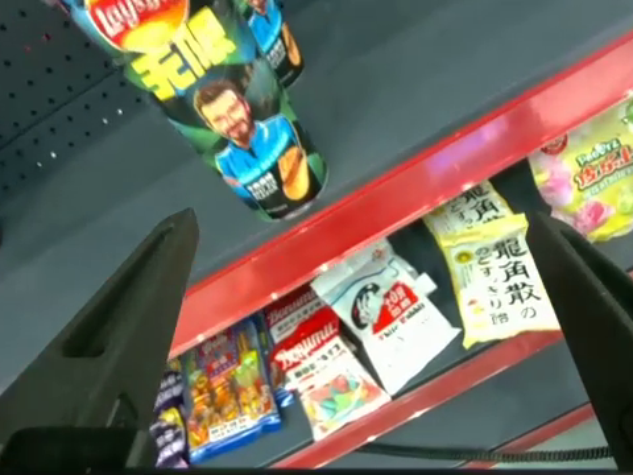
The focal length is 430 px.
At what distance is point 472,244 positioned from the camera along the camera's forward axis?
66.0cm

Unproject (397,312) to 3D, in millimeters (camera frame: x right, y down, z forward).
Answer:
(120, 111, 635)

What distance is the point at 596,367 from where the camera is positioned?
9.4cm

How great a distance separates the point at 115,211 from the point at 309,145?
227mm

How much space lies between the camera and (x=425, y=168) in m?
0.29

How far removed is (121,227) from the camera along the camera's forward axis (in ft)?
1.29

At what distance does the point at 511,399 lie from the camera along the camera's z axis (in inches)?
35.10

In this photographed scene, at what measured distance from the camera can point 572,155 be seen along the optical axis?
0.52 meters

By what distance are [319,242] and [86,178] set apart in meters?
0.32

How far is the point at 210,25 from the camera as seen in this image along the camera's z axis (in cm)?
20.5

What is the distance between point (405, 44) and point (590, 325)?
1.045ft

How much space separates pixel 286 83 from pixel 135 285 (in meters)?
0.33

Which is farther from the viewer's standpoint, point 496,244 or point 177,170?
point 496,244

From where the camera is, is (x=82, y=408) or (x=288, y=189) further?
(x=288, y=189)

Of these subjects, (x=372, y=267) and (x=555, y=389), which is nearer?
(x=372, y=267)

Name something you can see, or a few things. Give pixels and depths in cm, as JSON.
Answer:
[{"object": "green-and-black can", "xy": [241, 119], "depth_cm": 24.2}]

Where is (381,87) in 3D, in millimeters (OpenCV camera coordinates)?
(51, -115, 337)

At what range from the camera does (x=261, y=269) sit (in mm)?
304
